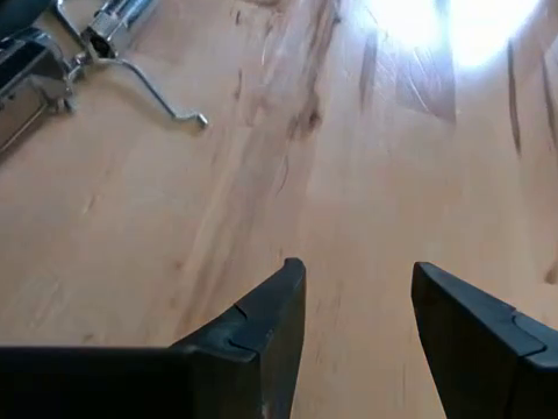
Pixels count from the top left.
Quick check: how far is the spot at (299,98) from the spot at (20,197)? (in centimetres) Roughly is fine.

15

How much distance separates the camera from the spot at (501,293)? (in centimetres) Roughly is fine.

18

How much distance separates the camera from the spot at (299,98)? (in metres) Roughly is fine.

0.23

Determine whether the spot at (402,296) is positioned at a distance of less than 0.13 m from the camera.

no

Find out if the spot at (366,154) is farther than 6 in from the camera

yes

